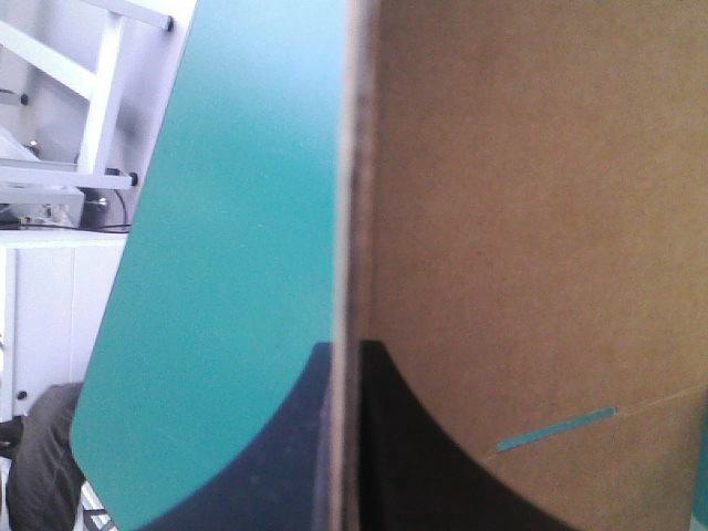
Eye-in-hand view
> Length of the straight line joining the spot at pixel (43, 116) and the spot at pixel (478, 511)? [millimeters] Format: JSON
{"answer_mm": 3087}
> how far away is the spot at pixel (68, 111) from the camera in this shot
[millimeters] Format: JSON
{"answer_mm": 2550}
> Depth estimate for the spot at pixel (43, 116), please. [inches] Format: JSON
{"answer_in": 105.8}
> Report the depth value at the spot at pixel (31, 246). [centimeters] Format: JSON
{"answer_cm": 142.8}
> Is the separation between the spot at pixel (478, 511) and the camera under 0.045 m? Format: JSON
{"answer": false}
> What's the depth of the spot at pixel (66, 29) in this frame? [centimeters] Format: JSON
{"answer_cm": 251.9}
